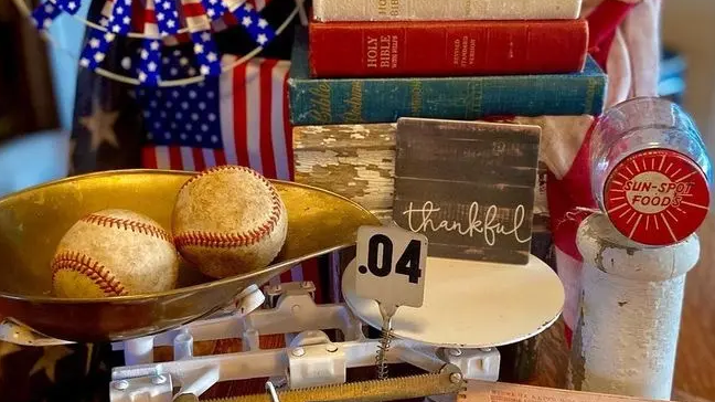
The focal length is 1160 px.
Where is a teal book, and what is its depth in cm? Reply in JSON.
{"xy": [437, 95], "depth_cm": 80.7}
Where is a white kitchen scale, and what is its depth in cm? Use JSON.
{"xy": [251, 317], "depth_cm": 78.1}
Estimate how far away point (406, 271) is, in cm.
71.2
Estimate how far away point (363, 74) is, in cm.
81.4
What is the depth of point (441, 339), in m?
0.722
